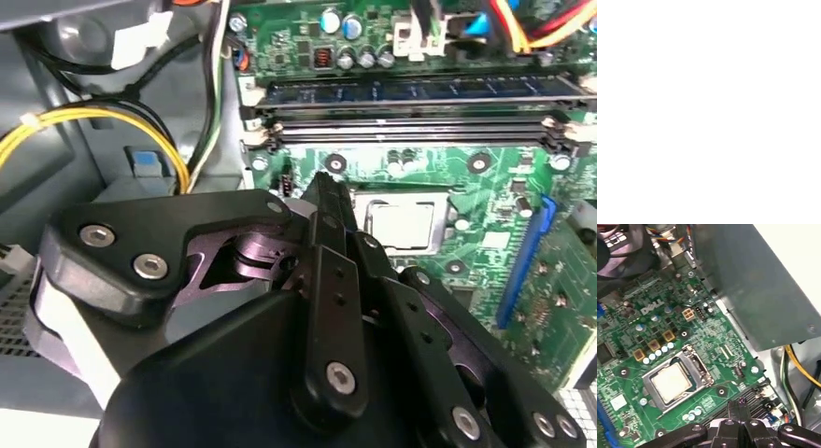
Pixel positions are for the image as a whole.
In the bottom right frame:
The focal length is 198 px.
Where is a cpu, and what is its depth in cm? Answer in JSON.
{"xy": [670, 380], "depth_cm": 20.6}
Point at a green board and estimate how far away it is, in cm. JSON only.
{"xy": [631, 338], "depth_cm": 21.6}
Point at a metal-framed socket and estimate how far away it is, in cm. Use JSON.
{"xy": [699, 367], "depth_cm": 21.1}
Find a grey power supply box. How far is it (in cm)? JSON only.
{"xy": [777, 273], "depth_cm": 9.7}
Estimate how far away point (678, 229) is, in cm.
20.3
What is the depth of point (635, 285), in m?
0.226
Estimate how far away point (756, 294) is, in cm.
13.6
